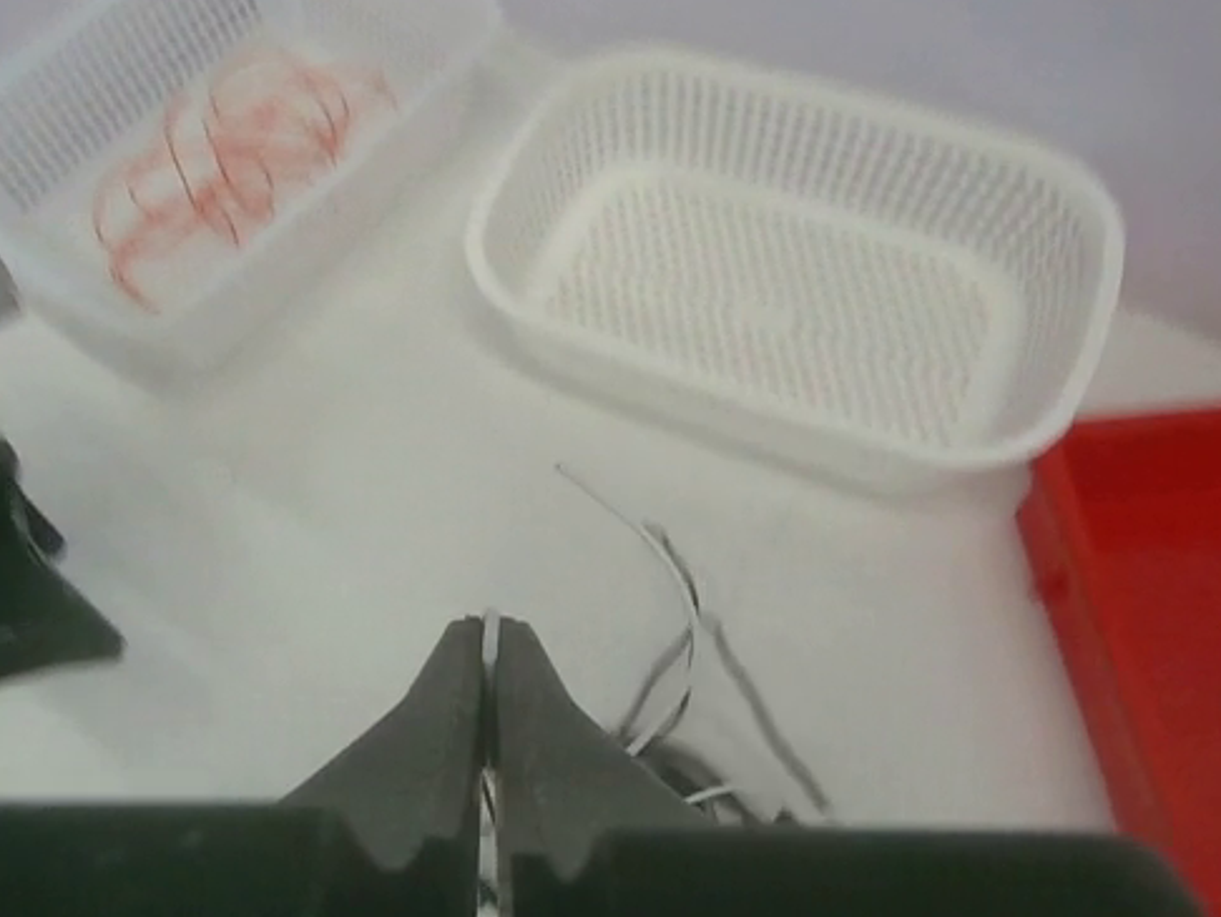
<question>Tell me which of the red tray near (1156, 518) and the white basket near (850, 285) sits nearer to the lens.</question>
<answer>The red tray, by the look of it.</answer>
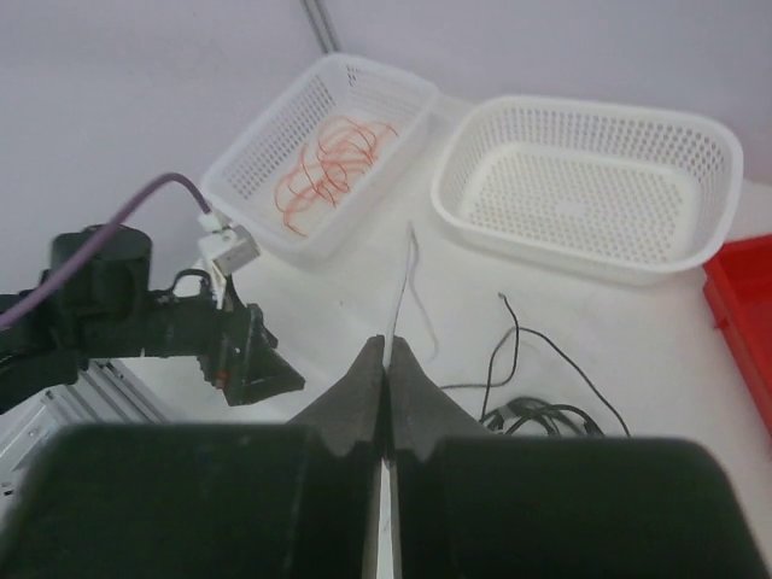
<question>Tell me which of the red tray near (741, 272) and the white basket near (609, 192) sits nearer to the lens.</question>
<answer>The red tray, by the look of it.</answer>
